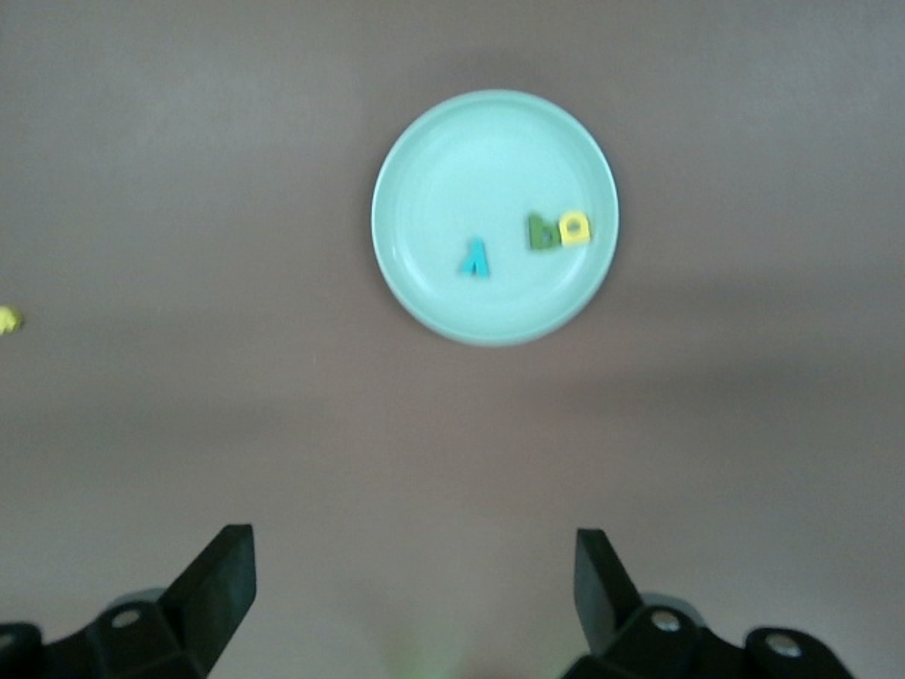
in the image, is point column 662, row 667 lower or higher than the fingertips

lower

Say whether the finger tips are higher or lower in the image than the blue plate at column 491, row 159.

lower

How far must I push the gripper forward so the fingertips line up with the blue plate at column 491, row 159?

30.0 centimeters

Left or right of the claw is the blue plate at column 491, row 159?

right

